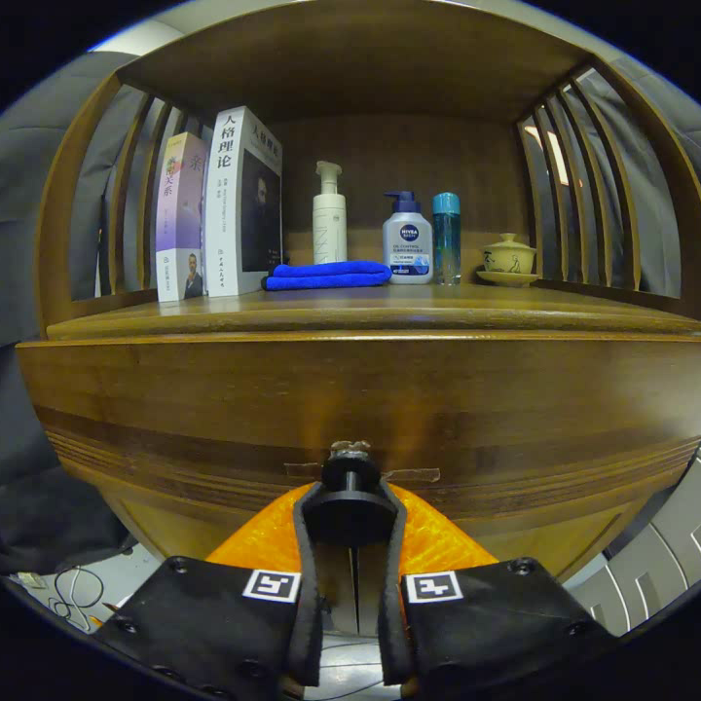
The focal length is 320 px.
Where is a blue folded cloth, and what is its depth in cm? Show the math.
Location: (327, 276)
Edges: (264, 278), (391, 272)
Span in the image = √((391 - 264)² + (278 - 272)²) = 127 px
Real span ≈ 13.5 cm
Distance from the camera = focal length × real span / span in the image = 320 × 13.5 / 127 = 34.0 cm
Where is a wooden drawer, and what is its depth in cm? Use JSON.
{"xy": [371, 409], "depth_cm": 15.2}
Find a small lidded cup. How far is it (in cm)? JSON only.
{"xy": [509, 257], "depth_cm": 35.8}
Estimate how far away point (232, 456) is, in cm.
16.9
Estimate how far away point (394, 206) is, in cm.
34.7
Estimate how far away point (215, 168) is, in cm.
24.4
